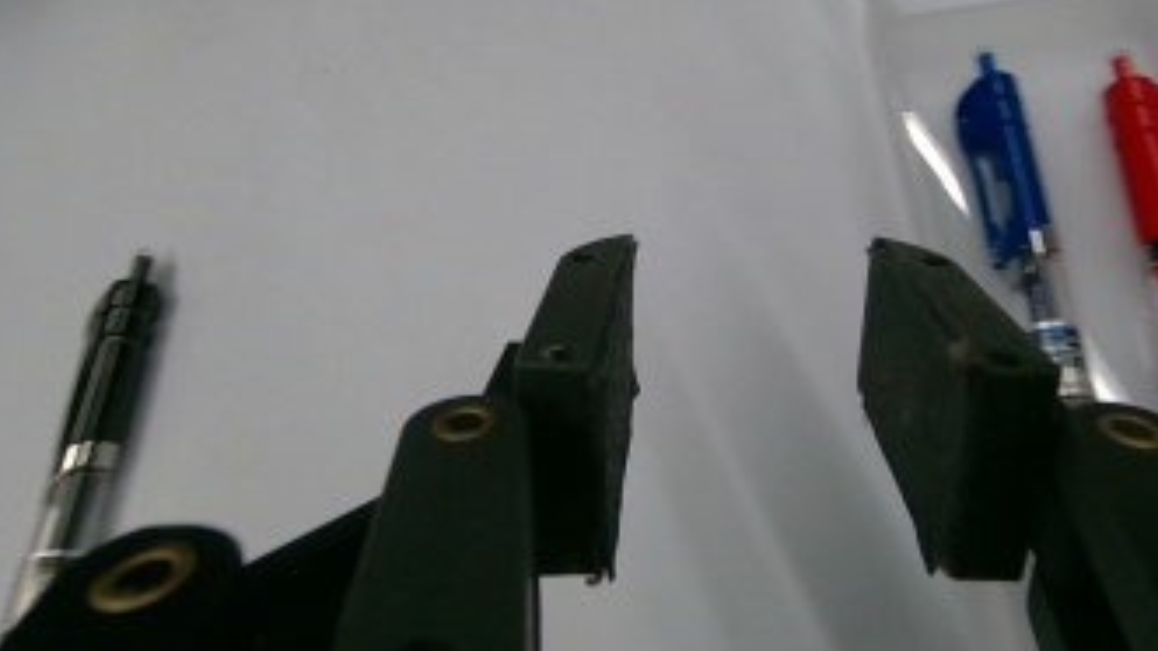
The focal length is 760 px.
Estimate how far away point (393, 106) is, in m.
0.225
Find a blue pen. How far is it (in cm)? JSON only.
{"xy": [991, 110], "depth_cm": 17.9}
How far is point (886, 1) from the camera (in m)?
0.212
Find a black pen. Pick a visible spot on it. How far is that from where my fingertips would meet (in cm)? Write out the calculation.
Where the fingertips would meet: pixel (734, 285), depth ~ 11.2 cm
Black pen: pixel (120, 323), depth ~ 19.0 cm
Ahead = object depth - fingertip depth = 19.0 - 11.2 = 7.8 cm
Right of the fingertips ~ -14.8 cm
Down from the fingertips ~ 1.4 cm
Distance = sqrt(ahead**2 + right**2 + down**2) = sqrt(7.8**2 + (-14.8)**2 + 1.4**2) = 16.8 cm
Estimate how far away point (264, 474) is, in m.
0.175
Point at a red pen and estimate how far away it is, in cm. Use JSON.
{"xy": [1145, 117], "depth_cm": 17.2}
